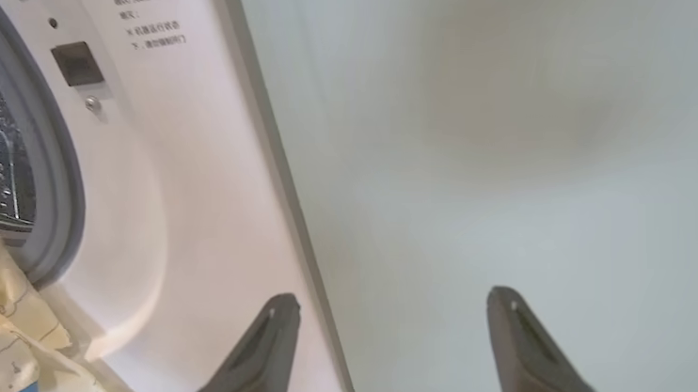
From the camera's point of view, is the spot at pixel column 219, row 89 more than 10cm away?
yes
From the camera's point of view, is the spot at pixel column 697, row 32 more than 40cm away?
no
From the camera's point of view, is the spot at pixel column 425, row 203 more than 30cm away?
no
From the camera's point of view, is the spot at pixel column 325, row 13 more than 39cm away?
no
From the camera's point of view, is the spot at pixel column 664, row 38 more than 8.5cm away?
yes
